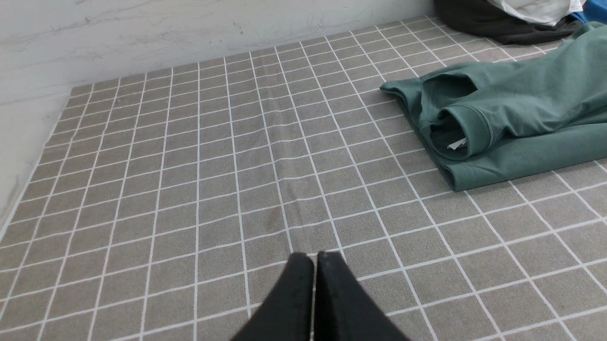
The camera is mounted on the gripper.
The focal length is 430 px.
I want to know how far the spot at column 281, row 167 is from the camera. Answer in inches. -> Maybe 20.6 inches.
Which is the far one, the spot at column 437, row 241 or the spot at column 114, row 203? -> It's the spot at column 114, row 203.
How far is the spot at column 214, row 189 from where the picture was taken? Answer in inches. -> It's 20.2 inches away.
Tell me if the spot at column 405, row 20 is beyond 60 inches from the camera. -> no
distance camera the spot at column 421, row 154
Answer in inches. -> The camera is 19.9 inches from the spot at column 421, row 154.
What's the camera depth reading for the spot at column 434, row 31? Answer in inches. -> Looks like 29.7 inches.
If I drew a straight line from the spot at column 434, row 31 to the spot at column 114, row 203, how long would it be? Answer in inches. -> Around 23.2 inches.
